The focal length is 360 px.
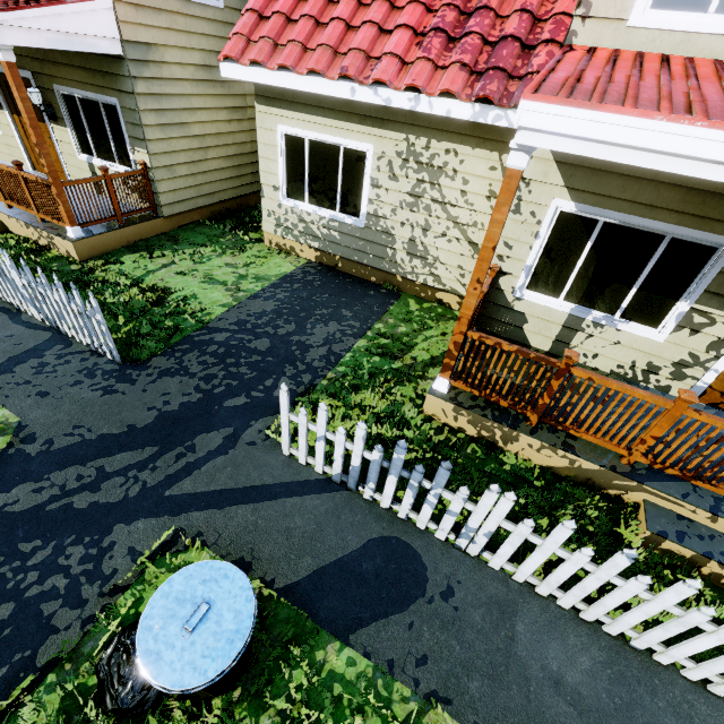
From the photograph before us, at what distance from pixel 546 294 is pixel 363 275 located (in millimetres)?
3627

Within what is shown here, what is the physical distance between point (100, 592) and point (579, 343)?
20.7 feet

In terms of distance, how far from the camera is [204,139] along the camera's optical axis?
8.35 m

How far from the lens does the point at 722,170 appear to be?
2426 millimetres

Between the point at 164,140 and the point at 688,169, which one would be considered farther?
the point at 164,140

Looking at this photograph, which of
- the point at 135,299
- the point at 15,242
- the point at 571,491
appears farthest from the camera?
the point at 15,242

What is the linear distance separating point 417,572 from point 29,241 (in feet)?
30.3

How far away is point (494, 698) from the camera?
2.78 m

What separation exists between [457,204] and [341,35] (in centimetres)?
303

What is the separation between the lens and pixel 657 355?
4973 millimetres

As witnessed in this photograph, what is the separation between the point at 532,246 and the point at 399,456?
11.8ft

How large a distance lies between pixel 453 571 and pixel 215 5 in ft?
35.6

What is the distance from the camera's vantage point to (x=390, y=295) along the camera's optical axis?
720 cm

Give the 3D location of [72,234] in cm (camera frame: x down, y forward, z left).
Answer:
(-240, 683, 545)

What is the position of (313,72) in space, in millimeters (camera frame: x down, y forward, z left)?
(-4513, 5652, 751)

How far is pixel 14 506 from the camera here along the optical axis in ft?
11.5

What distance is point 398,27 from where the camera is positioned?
5.20 metres

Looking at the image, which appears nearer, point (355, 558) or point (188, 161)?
point (355, 558)

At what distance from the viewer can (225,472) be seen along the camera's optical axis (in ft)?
13.1

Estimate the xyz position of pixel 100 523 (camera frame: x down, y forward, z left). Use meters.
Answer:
(1.54, 3.45, 2.50)

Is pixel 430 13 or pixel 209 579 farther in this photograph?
pixel 430 13

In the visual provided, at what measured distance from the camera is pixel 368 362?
5.59 m

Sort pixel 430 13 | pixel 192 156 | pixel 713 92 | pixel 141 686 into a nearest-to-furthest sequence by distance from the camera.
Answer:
pixel 141 686
pixel 713 92
pixel 430 13
pixel 192 156
